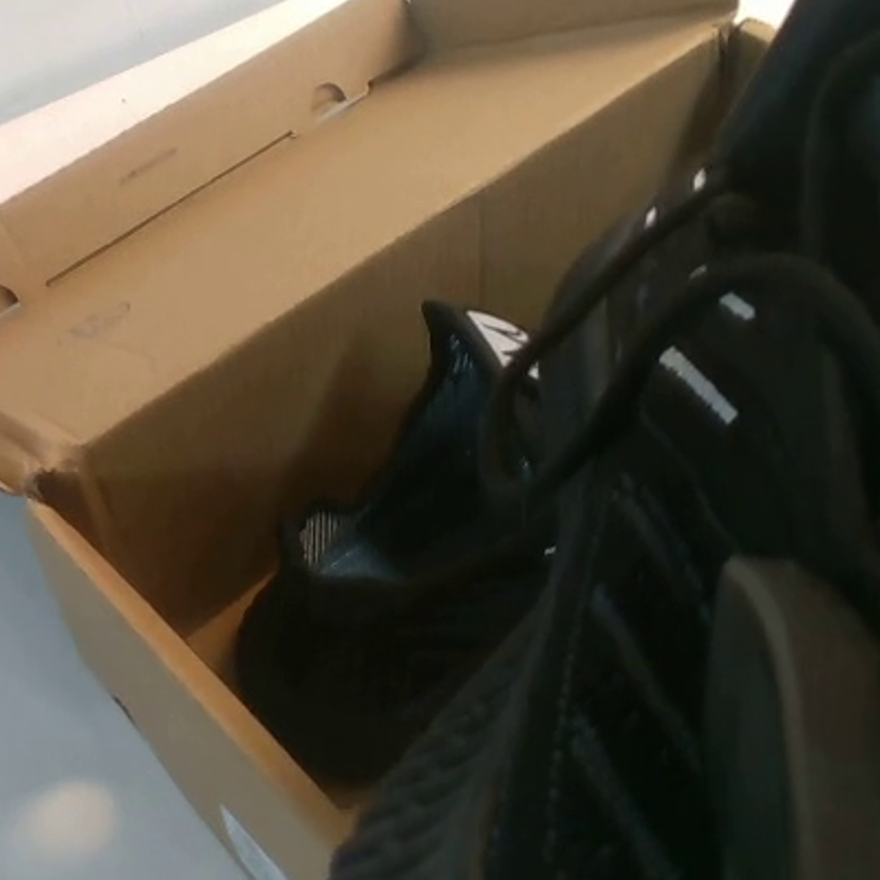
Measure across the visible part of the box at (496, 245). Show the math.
Physical size ≈ 32.3 cm
Endpoints: (60, 599), (763, 29)
Apparent size = √((763 − 60)² + (599 − 29)²) = 905 px
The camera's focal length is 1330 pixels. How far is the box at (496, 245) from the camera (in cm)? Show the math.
Depth = focal length × physical size ÷ apparent size = 1330 × 32.3 ÷ 905 = 47.5 cm
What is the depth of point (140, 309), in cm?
49.4
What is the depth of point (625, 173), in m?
0.515
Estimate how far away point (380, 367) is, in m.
0.475
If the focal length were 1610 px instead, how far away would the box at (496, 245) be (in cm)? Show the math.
Depth = focal length × physical size ÷ apparent size = 1610 × 32.3 ÷ 905 = 57.5 cm
